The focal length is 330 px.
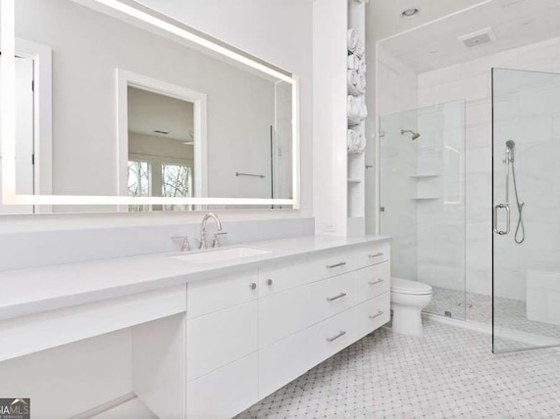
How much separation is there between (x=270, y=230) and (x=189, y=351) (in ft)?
3.75

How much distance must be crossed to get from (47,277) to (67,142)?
1.94 ft

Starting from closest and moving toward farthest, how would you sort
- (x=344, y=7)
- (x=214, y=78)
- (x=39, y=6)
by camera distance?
(x=39, y=6), (x=214, y=78), (x=344, y=7)

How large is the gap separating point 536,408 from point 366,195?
1.97 metres

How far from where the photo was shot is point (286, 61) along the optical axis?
2428mm

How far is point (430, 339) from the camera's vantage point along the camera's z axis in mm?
2481

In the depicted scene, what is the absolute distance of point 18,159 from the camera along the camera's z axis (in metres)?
1.26

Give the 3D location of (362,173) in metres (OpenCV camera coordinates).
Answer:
(0.67, -0.29, 2.66)

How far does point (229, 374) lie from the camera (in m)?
1.31

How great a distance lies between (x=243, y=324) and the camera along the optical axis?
4.46 feet

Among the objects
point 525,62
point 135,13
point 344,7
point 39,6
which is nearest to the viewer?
point 39,6

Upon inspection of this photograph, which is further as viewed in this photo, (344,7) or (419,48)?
(419,48)

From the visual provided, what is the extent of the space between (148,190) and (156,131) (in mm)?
306

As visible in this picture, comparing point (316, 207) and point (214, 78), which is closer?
point (214, 78)

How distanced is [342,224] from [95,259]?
1654 millimetres

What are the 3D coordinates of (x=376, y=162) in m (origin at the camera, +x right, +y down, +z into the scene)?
(0.95, -0.46, 3.25)

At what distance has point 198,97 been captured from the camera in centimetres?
187

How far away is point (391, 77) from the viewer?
346 centimetres

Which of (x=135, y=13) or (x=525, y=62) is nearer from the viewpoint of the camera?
(x=135, y=13)

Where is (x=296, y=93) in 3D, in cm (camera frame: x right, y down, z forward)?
(13, -87, 248)

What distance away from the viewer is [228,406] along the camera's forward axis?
1.31 meters

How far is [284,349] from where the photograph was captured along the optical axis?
60.9 inches

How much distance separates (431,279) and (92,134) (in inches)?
120
